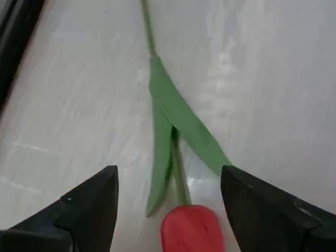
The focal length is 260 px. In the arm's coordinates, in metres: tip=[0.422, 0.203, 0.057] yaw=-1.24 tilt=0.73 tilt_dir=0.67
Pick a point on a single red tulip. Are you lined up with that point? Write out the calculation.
Single red tulip: at (191, 236)
Spot straight below the gripper: (188, 193)
Offset right in the image: about 0.002 m
Offset up in the image: about -0.024 m
Image right, in the arm's axes = (cos(yaw), sin(yaw)) = (cos(-1.24), sin(-1.24)) = (0.325, -0.946)
Image up, in the arm's axes = (-sin(yaw), cos(yaw)) = (0.946, 0.325)
Move = offset right * image right + offset up * image up = 0.002 * (0.325, -0.946) + (-0.024) * (0.946, 0.325) = (-0.022, -0.010) m
New position = tip + move = (0.422, 0.203) + (-0.022, -0.010) = (0.400, 0.193) m
Length of the move = sqrt((-0.022)^2 + (-0.010)^2) = 0.024 m
Lined up (within 0.02 m)? 0.024 >= 0.02, so no
